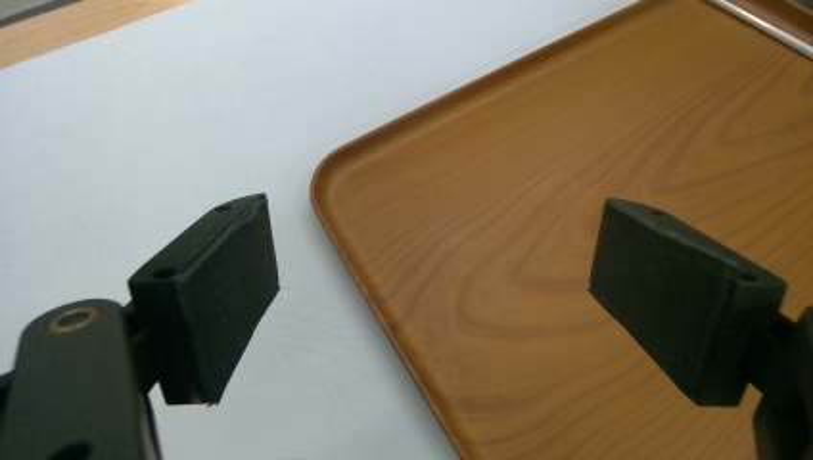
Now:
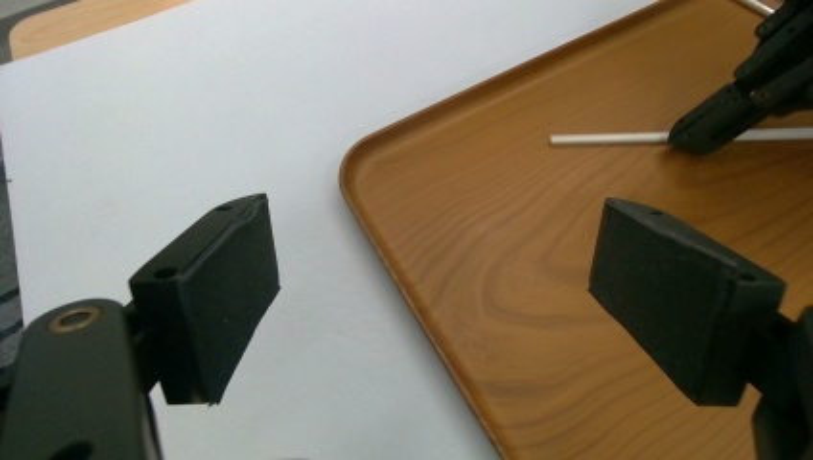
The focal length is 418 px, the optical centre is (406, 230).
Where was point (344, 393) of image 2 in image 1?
[314, 413]
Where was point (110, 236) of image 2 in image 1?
[78, 256]
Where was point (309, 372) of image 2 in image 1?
[279, 392]
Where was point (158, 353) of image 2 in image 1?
on the gripper
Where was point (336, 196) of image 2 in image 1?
[307, 210]
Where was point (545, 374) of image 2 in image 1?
[518, 388]
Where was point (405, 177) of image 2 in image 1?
[378, 188]
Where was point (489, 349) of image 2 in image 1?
[462, 364]
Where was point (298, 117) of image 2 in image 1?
[270, 129]
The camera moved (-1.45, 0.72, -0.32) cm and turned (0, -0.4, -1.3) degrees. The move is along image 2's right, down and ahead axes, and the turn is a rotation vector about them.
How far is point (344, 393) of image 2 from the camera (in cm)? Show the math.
In image 1: (314, 413)
Lens distortion: small
Corrected for the turn = (314, 413) rotated by (0, 0.4, 1.3) degrees = (313, 411)
Parallax in x = 313 - 344 = -31 px
Pixels from centre = 313 - 406 = -93 px
Depth = (focal length · move right - pixels from centre · move ahead) / parallax = (418 · (-1.45) - (-93) · (-0.32)) / (-31) = (-606.1 - 29.76) / (-31) = -635.86 / (-31) = 20.5 cm
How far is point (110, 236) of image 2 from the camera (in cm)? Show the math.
In image 1: (78, 256)
Lens distortion: small
Corrected for the turn = (78, 256) rotated by (0, 0.4, 1.3) degrees = (82, 248)
Parallax in x = 82 - 110 = -28 px
Pixels from centre = 82 - 406 = -324 px
Depth = (focal length · move right - pixels from centre · move ahead) / parallax = (418 · (-1.45) - (-324) · (-0.32)) / (-28) = (-606.1 - 103.68) / (-28) = -709.78 / (-28) = 25.3 cm
